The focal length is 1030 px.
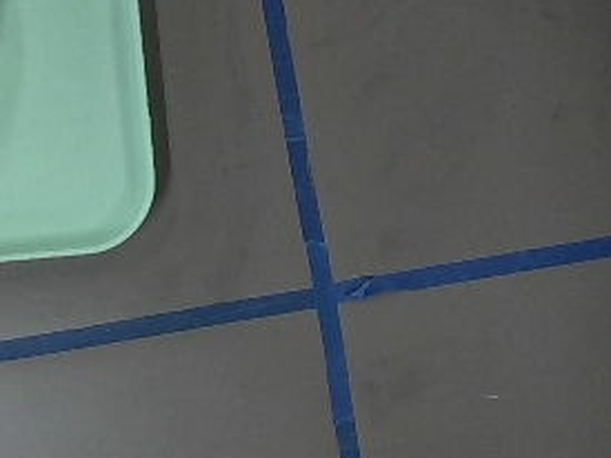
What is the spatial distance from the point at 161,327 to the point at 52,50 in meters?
0.142

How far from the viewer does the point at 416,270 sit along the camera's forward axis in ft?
1.637

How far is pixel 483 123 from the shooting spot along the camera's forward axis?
0.497m

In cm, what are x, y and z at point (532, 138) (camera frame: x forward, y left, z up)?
(49.9, -10.8, 4.3)

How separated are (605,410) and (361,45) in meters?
0.211

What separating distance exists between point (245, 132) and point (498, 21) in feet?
0.432

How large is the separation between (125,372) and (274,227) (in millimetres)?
100

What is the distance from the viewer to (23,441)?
1.617 ft

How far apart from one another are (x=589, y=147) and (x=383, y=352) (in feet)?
0.456

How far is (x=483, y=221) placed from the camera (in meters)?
0.500

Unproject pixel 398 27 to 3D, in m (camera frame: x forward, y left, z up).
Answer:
(0.492, -0.044, 0.096)

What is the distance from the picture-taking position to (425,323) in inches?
19.71

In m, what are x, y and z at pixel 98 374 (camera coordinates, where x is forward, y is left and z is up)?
(0.493, 0.099, -0.070)

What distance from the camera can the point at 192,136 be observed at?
490 millimetres

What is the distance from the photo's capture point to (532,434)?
0.506 metres

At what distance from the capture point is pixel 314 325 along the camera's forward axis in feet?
1.633

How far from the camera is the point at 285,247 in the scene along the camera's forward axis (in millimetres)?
495

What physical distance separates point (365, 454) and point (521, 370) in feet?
0.280
